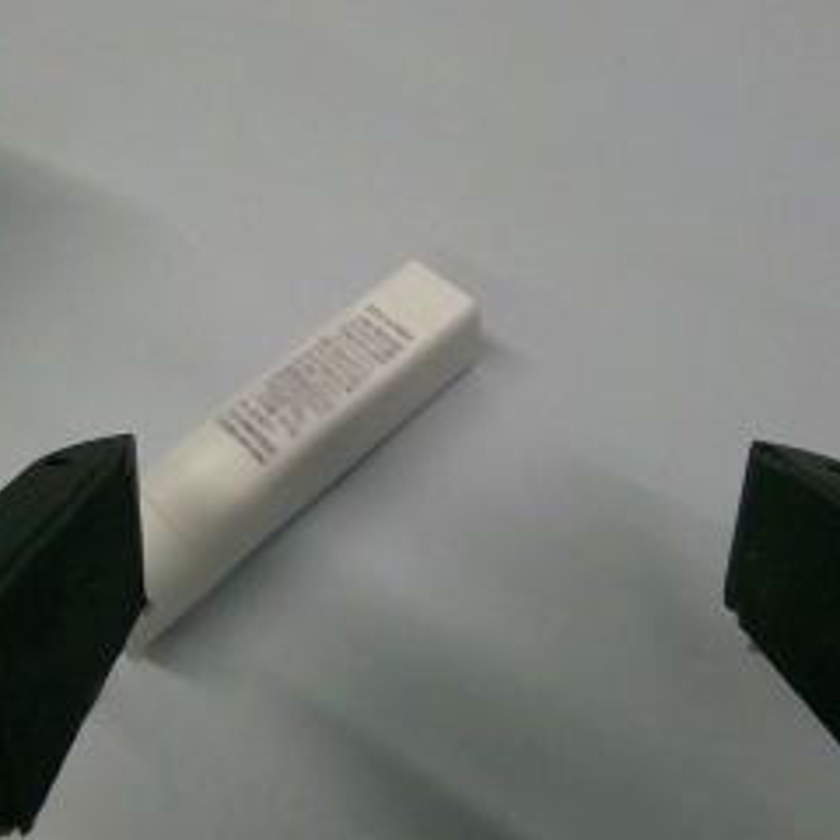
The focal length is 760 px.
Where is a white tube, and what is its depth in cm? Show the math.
Location: (316, 411)
Edge pixels: (234, 399), (314, 491)
Apparent size = √((314 − 234)² + (491 − 399)²) = 122 px
Physical size ≈ 2.2 cm
Distance = focal length × physical size / apparent size = 760 × 2.2 / 122 = 13.7 cm
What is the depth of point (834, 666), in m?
0.07
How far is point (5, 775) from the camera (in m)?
0.06
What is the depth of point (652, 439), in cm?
15.1
